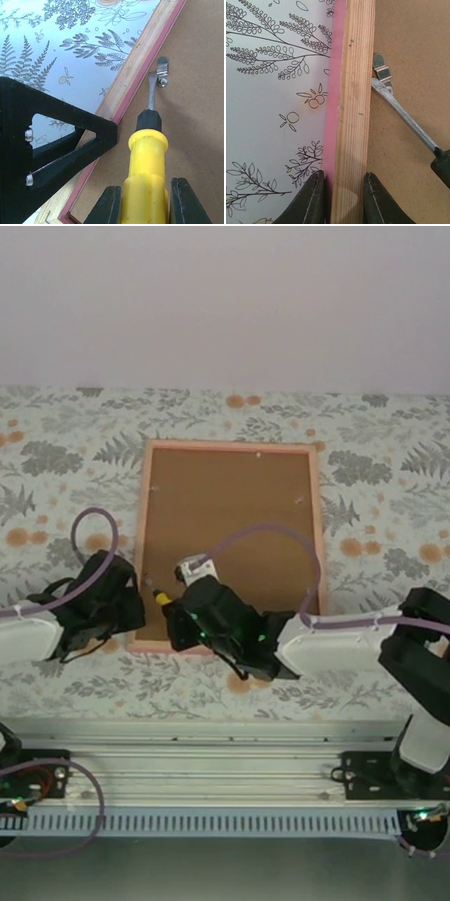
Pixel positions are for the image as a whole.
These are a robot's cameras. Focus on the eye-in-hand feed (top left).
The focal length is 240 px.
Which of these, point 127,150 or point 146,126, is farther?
point 127,150

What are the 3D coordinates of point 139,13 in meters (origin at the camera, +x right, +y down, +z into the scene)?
(0.024, -0.087, 0.211)

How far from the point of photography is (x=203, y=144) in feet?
0.447

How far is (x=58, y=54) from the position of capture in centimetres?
23.8

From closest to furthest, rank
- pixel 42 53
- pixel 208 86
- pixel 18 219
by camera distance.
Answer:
pixel 18 219
pixel 208 86
pixel 42 53

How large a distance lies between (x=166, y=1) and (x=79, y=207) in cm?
16.6

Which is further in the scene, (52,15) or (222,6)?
(52,15)

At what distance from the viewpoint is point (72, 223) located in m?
0.158

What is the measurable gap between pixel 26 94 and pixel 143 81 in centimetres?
9.2

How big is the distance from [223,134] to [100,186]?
85 mm

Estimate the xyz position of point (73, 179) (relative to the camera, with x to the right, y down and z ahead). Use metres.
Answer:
(-0.026, 0.046, 0.161)

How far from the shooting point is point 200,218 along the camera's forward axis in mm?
62

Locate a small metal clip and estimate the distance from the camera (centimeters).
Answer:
(163, 71), 16.3 centimeters

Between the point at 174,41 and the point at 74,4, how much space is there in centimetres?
13.8

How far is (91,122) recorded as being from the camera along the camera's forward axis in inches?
5.55

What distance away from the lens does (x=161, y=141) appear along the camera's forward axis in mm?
109

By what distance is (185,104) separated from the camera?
0.494 feet

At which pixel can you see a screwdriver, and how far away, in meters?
(146,148), 0.104 meters

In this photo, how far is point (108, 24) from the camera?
223mm
